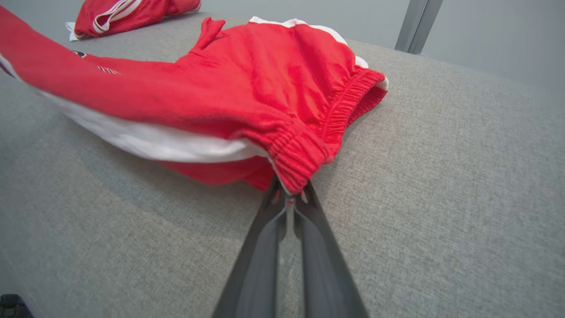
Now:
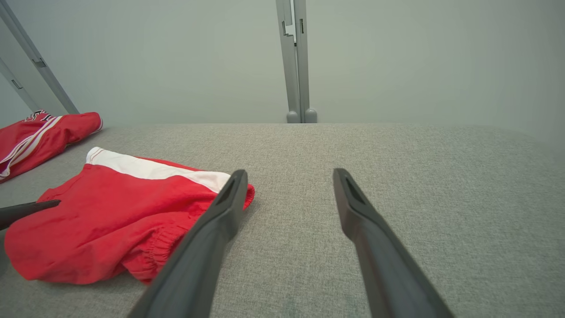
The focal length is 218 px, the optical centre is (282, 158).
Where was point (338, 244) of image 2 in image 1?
[505, 200]
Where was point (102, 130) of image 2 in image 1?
[198, 12]
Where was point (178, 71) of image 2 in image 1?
out of view
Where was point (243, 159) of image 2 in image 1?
hidden
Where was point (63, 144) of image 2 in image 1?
[162, 12]
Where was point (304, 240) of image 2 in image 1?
[459, 181]
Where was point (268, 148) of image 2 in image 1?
[399, 69]
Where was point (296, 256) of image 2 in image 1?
[449, 195]
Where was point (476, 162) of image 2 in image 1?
out of view
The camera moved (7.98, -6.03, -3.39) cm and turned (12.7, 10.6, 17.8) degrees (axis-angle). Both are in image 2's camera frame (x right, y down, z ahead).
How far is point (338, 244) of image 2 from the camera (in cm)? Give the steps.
Match in image 1: (505, 200)
Lens distortion: too large to triangulate
Depth by eye ≈ 19.6 cm
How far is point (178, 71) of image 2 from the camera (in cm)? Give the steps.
Match in image 1: out of view, so can't triangulate
Depth by eye ≈ 67.4 cm
